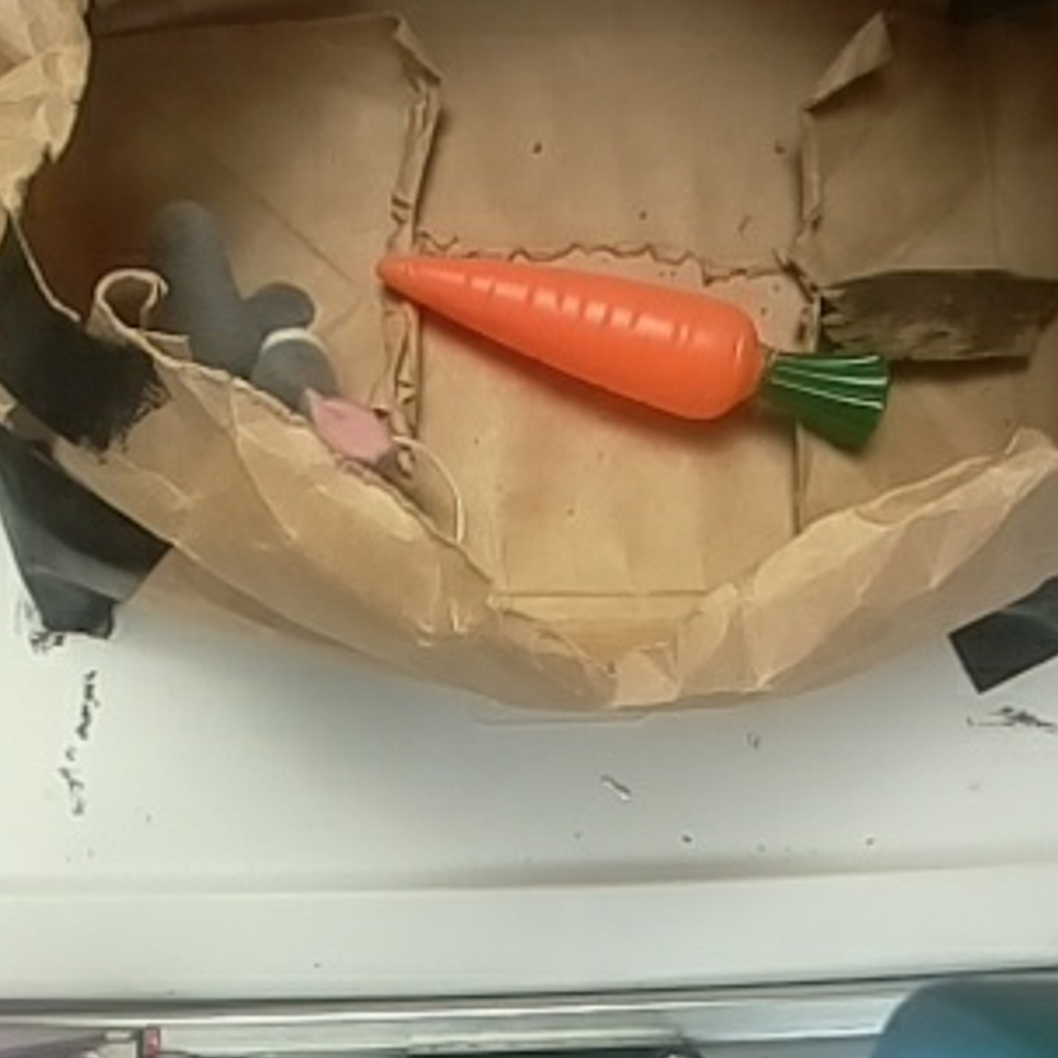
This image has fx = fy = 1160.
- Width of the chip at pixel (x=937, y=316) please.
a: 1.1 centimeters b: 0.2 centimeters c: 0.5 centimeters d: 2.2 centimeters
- d
